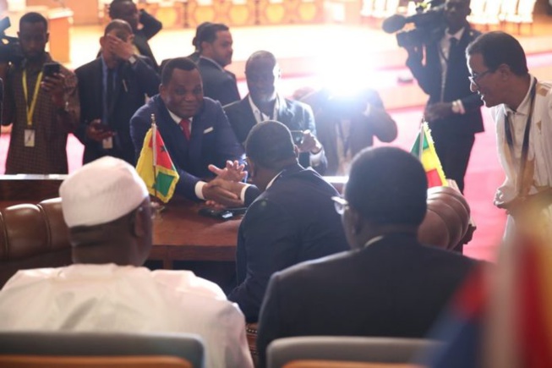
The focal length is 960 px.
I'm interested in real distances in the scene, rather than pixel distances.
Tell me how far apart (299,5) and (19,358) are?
52.1 ft

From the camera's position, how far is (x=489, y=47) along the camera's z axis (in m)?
4.06

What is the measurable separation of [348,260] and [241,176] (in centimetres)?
213

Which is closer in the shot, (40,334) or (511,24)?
(40,334)

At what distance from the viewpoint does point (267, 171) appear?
3412 millimetres

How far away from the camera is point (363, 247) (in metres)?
2.09

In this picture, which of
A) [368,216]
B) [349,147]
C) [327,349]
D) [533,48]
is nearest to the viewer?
[327,349]

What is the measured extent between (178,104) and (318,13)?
43.1ft

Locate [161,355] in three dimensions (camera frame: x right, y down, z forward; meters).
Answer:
(-0.20, 0.31, 1.72)

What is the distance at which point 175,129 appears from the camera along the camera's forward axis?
15.1 ft

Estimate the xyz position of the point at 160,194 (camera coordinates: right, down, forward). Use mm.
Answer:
(-506, 44, 4195)

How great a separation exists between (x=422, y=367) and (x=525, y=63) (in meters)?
3.25

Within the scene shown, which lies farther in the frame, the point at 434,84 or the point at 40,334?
the point at 434,84

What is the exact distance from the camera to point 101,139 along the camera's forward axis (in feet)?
17.8

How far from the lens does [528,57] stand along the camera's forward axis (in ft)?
46.6

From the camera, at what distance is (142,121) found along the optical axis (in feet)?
15.3

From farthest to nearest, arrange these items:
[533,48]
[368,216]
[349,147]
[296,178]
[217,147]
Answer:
[533,48] > [349,147] > [217,147] > [296,178] > [368,216]

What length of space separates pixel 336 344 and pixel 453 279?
1.37 feet

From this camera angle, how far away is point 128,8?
6.70 metres

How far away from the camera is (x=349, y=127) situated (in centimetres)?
556

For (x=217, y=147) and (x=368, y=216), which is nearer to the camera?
(x=368, y=216)

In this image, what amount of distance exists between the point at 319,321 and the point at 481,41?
7.75ft

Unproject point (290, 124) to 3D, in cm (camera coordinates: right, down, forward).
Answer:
(8, -31, 511)
